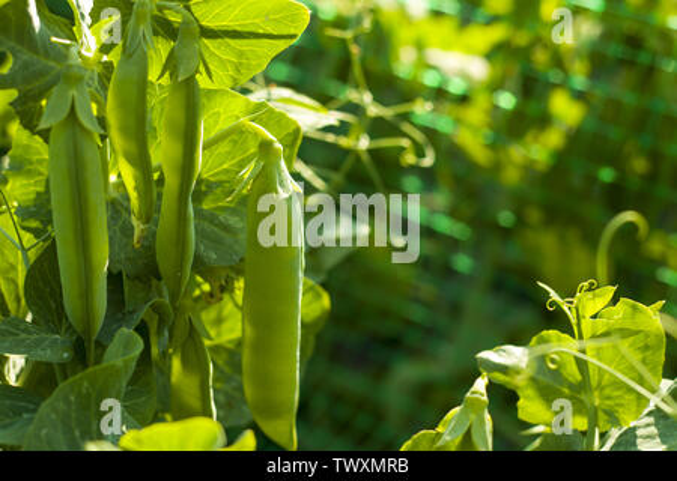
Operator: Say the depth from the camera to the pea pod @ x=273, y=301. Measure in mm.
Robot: 387 mm
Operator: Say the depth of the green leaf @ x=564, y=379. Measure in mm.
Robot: 405 mm
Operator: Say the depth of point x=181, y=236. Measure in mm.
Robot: 386 mm
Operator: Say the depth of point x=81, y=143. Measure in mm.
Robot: 365 mm
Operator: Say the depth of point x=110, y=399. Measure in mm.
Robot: 361 mm
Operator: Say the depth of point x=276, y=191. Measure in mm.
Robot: 380 mm
